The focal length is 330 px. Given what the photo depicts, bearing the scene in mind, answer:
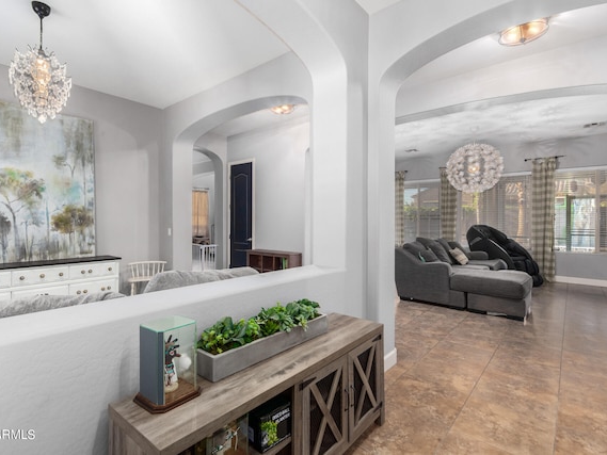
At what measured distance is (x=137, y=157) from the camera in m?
4.57

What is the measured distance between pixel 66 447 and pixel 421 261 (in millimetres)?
4576

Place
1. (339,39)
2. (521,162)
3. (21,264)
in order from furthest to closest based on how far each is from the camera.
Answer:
(521,162) > (21,264) > (339,39)

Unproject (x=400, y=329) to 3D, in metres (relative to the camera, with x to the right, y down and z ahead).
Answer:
(1.10, 1.16, 3.70)

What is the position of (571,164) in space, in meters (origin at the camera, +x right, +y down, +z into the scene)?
(5.32, -1.25, 6.51)

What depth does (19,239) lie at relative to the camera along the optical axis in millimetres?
3495

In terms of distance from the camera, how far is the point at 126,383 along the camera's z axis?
3.94ft

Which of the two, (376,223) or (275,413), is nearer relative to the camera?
(275,413)

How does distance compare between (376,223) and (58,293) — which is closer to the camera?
(376,223)

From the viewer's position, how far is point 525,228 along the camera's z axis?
732 centimetres

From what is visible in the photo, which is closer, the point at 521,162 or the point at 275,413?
the point at 275,413

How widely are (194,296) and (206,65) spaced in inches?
113

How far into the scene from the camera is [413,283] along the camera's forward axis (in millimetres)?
4879

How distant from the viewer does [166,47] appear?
10.1ft

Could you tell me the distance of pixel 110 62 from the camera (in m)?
3.37

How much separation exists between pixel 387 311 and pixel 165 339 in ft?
6.69

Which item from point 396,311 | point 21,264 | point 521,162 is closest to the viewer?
point 21,264

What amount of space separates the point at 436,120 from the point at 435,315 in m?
3.22

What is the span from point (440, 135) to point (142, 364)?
6607 millimetres

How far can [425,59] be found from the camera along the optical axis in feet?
8.54

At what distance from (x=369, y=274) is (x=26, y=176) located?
3.77m

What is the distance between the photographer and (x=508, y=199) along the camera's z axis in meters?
7.57

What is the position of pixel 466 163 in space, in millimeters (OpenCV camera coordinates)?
(2424, -949, 4863)
